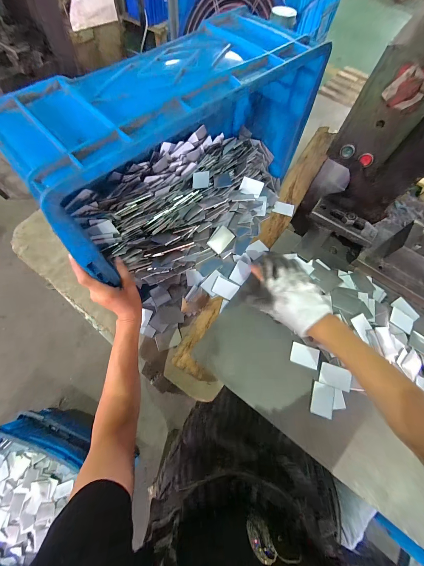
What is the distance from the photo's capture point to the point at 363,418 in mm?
364

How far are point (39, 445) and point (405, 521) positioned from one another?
95.8cm

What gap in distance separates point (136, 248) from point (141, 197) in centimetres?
9.6

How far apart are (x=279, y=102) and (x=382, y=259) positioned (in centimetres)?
36.7

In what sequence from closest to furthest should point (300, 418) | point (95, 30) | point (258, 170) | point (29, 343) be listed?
point (300, 418) → point (258, 170) → point (95, 30) → point (29, 343)

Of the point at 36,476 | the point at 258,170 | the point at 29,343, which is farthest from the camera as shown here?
the point at 29,343

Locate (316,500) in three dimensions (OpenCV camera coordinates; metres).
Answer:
(0.180, 0.374, 0.387)

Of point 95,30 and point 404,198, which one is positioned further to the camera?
point 95,30

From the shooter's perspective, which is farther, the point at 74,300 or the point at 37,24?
the point at 37,24

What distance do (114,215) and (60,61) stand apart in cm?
94.9

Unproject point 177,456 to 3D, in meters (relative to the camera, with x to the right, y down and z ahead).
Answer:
(-0.068, 0.342, 0.443)

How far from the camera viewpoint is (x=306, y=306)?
1.106 feet

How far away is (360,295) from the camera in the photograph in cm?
42.7

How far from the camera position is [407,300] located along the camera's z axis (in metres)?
0.45

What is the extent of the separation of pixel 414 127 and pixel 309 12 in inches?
69.44

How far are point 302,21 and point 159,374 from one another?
2138mm

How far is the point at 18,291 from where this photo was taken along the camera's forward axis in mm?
1657

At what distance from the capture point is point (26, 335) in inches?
53.78

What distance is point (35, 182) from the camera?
209mm

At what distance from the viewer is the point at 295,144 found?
0.46 meters

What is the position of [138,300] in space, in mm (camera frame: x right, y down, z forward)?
(-125, 29, 382)

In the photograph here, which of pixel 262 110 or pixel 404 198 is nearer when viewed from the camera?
pixel 262 110

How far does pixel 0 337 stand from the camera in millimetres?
1553
